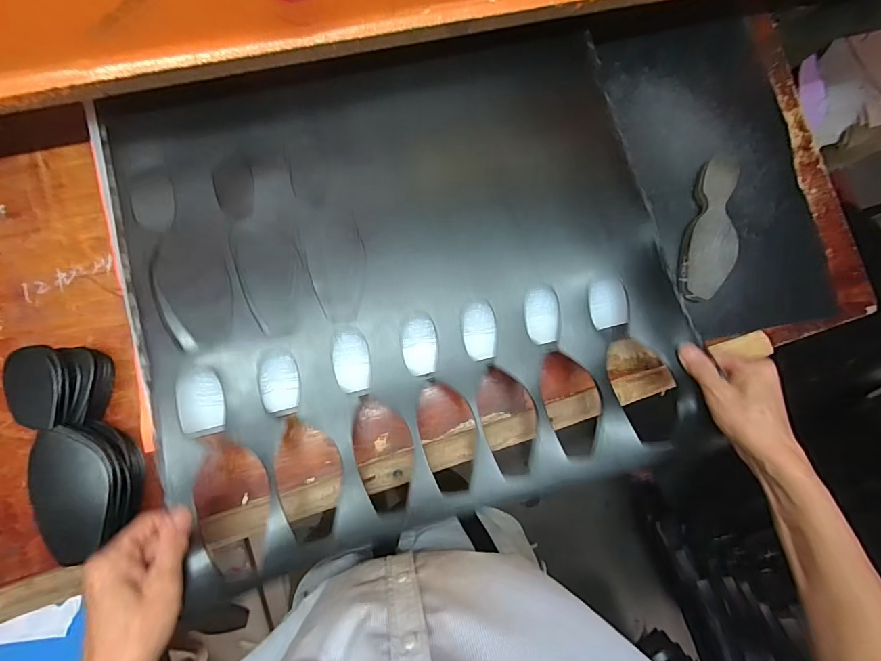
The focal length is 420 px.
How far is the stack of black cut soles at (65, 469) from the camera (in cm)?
43.6
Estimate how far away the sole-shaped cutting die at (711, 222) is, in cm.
58.8
